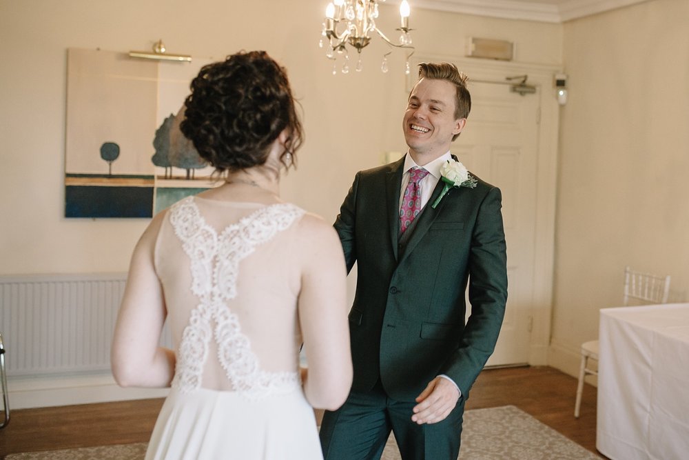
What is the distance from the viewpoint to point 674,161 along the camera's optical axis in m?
4.47

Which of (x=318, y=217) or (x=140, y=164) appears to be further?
(x=140, y=164)

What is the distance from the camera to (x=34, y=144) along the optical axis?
434 cm

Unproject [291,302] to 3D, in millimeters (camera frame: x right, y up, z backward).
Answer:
(-105, -144, -1383)

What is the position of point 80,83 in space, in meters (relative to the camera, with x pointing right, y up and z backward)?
(-1.66, 0.92, -4.37)

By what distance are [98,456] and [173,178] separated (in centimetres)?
182

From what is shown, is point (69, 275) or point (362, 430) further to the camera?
point (69, 275)

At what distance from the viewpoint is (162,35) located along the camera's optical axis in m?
4.53

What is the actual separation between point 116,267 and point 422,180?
2.93m

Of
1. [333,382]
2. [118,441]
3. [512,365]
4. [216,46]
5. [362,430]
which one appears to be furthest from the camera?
[512,365]

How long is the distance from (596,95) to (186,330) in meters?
4.49

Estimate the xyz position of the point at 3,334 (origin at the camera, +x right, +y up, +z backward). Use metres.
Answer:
(-2.10, -0.64, -4.27)

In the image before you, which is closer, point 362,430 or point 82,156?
point 362,430

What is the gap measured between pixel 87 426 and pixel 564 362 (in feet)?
11.6

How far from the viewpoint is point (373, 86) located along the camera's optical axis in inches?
199

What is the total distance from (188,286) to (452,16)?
434 cm

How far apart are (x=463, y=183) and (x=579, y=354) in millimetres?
3632

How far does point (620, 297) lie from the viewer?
4945 mm

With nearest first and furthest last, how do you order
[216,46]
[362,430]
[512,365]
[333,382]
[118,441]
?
[333,382]
[362,430]
[118,441]
[216,46]
[512,365]

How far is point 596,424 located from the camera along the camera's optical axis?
13.9 ft

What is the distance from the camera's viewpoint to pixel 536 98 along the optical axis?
18.2 ft

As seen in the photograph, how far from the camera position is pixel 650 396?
3404 millimetres

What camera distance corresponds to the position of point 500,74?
17.7ft
